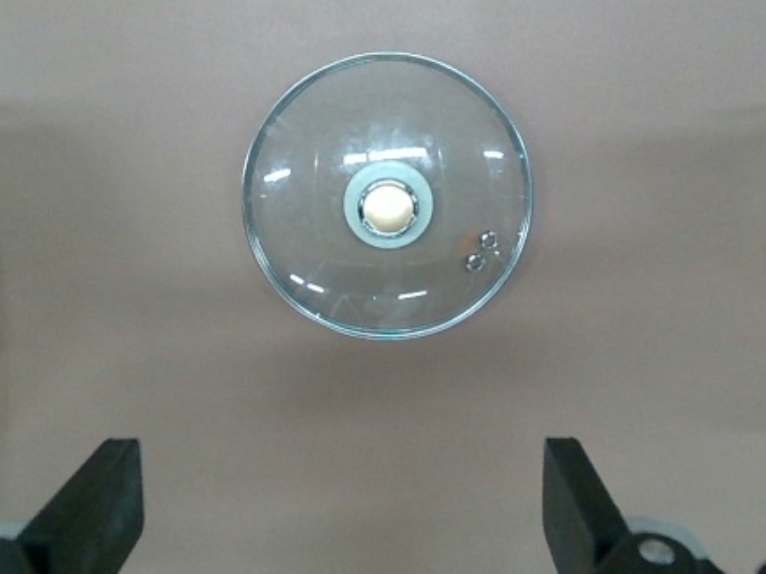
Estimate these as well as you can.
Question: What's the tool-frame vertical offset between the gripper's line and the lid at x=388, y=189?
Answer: up by 3.7 centimeters

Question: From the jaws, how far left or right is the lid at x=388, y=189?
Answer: right by 1.0 centimeters

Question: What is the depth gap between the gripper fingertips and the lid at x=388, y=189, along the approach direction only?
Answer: 34.8 centimeters

